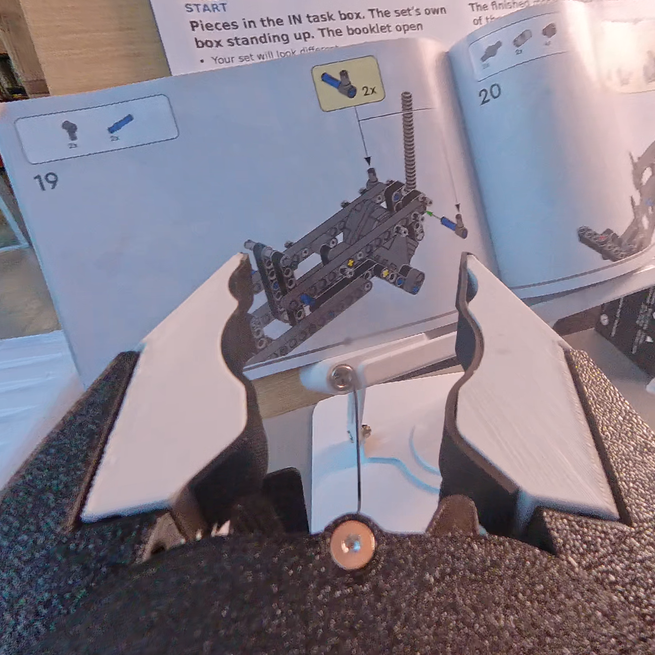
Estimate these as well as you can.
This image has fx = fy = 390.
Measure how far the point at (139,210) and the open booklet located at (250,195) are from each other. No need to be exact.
4 cm

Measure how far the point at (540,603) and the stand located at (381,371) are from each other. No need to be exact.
12 cm

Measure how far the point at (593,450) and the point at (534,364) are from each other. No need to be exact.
2 cm

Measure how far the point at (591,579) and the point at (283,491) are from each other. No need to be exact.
29 cm

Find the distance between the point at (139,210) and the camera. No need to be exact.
16 cm

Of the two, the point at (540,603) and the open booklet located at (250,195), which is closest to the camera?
the point at (540,603)

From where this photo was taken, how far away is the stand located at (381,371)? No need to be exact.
17 cm

